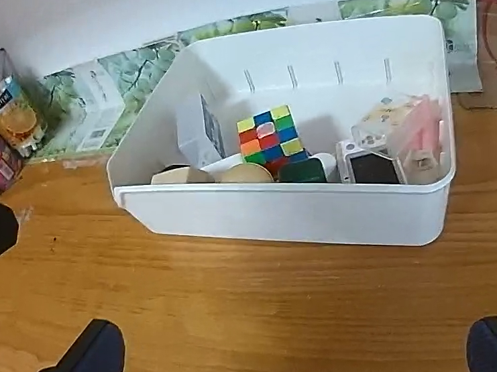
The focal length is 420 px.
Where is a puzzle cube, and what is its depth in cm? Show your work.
Location: (270, 141)
Endpoints: (243, 155), (297, 132)
Apparent size = sqrt((297 - 243)^2 + (155 - 132)^2) = 59 px
Real size ≈ 5.4 cm
Distance from the camera = focal length * real size / apparent size = 420 * 5.4 / 59 = 38.4 cm
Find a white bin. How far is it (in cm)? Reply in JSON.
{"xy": [330, 72], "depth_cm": 48.2}
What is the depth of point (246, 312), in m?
0.34
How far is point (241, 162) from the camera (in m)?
0.40
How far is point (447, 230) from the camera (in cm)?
33.6
